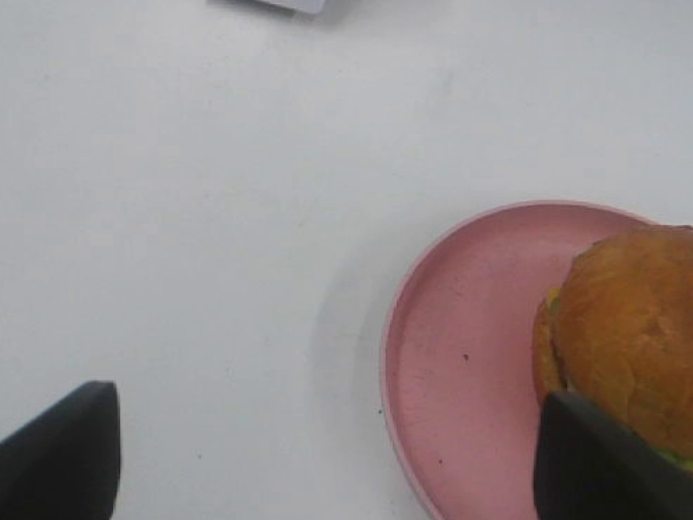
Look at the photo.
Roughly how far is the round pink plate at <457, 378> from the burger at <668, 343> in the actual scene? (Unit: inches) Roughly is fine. about 4 in
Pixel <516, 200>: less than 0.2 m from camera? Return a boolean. false
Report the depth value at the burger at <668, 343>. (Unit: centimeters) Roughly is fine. about 27 cm
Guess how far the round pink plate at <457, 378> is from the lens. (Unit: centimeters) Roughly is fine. about 35 cm
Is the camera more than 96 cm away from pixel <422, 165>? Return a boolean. false
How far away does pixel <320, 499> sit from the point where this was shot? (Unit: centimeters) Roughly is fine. about 33 cm
